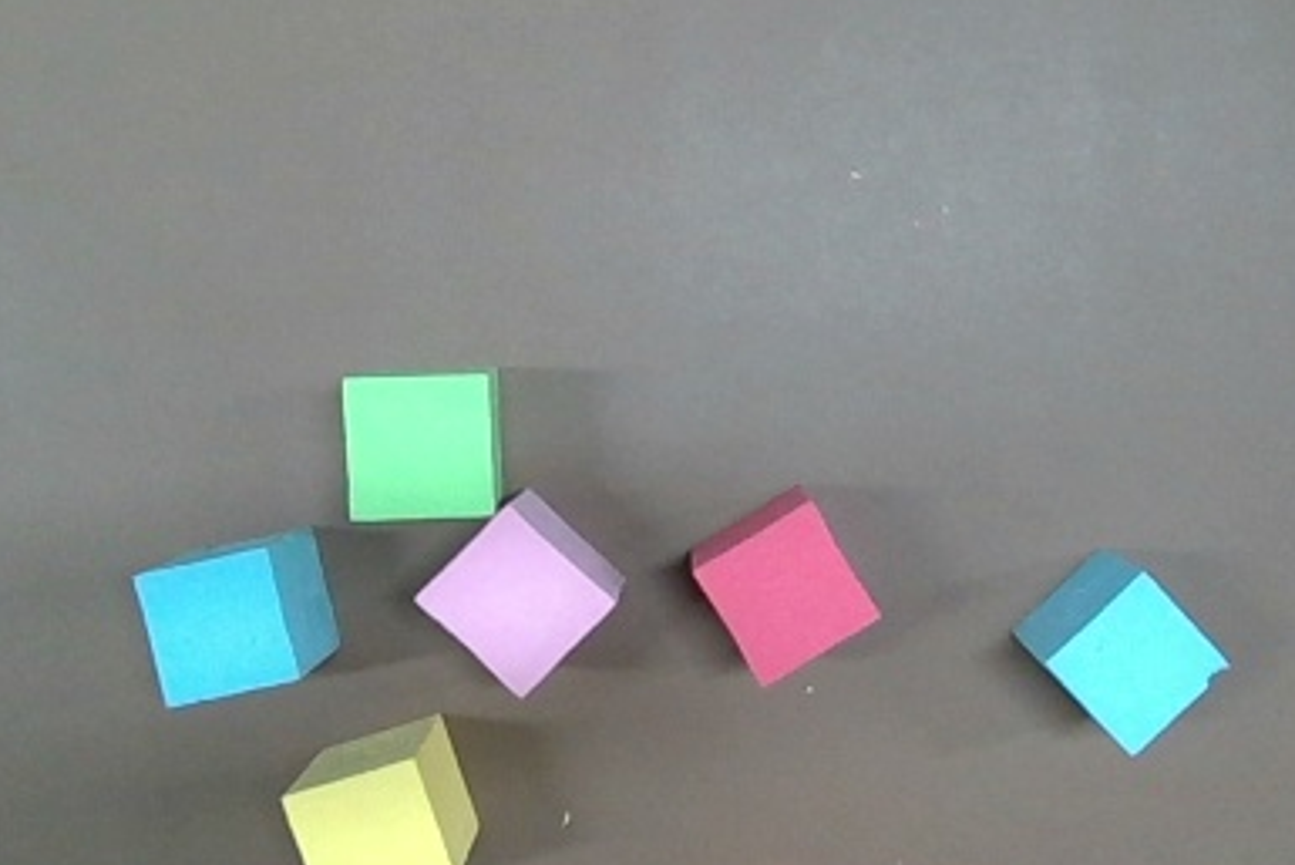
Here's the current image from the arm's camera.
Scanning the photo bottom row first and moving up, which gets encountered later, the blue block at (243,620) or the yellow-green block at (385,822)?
the blue block
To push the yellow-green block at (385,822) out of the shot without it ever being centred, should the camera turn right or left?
right
